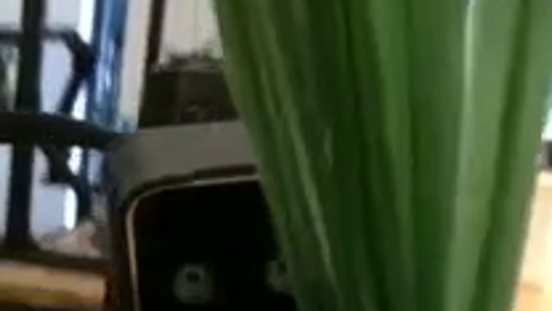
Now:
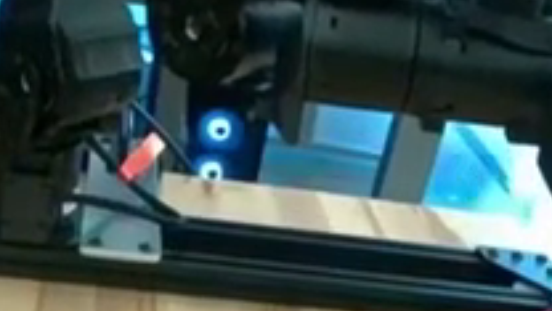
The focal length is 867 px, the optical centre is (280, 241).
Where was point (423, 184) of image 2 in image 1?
out of view
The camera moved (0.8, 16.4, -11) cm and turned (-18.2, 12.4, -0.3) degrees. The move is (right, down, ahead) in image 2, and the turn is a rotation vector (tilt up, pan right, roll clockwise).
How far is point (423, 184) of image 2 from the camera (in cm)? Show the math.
In image 1: out of view, so can't triangulate
Depth ~ 184.6 cm
